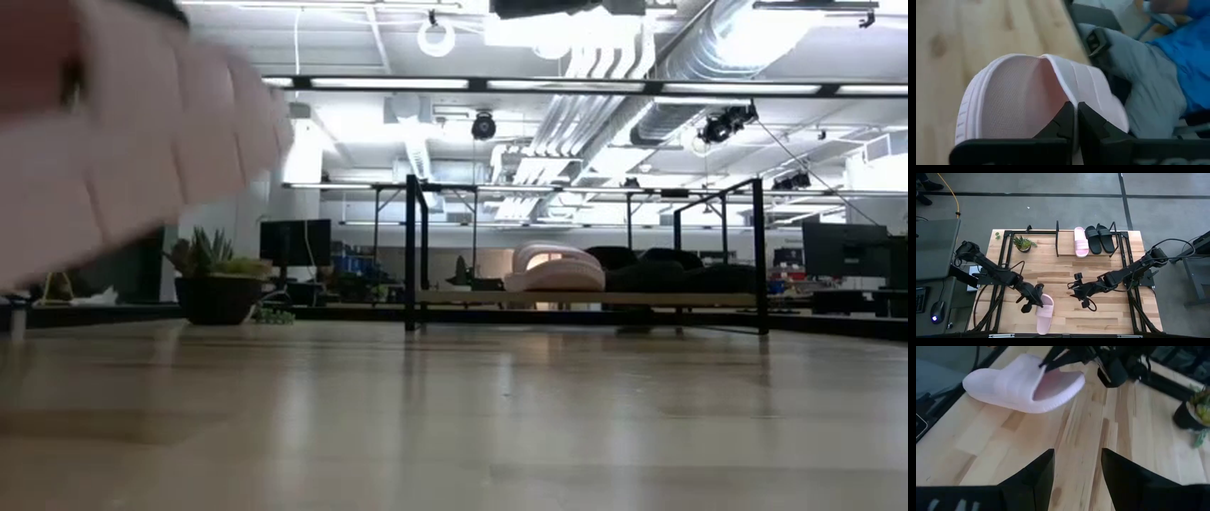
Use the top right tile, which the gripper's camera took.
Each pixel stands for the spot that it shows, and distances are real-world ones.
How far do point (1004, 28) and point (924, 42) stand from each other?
0.117 meters

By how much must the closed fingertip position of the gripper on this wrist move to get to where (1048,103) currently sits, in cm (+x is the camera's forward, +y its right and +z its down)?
(2.4, -2.4, -0.2)

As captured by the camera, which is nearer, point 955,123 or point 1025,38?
point 955,123

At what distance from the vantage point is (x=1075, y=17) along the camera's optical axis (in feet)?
1.216

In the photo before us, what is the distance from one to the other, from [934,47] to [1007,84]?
0.177 meters

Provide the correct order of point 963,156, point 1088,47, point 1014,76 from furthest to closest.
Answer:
point 1088,47
point 1014,76
point 963,156

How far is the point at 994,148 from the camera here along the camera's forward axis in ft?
0.115

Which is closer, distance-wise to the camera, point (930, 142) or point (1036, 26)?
point (930, 142)

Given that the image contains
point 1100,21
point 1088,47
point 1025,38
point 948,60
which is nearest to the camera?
point 948,60

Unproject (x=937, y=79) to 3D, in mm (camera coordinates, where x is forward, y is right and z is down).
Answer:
(191, -164, -5)

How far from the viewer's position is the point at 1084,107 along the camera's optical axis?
92 mm

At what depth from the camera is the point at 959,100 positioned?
0.627 feet

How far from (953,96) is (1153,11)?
3.034 ft

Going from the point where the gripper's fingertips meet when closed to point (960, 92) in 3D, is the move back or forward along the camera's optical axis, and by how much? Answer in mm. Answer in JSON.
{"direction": "forward", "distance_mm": 86}

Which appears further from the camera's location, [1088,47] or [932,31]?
[1088,47]

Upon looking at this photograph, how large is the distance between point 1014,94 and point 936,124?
0.128 metres

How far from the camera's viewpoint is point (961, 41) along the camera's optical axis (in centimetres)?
22.7

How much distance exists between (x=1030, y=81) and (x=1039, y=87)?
0.034 feet

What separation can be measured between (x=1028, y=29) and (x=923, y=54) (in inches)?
6.59

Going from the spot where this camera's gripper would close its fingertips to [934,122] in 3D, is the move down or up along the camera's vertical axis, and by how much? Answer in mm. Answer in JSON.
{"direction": "down", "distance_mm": 26}

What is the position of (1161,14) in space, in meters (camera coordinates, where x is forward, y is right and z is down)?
(0.780, 0.514, -0.368)

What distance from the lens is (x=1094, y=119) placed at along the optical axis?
0.075m

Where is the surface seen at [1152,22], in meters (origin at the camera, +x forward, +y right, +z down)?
(0.853, 0.512, -0.357)

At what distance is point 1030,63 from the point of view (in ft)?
0.432

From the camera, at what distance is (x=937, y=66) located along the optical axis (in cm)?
19.8

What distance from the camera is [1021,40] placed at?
0.899 ft

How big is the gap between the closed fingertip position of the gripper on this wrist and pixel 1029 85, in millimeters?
47
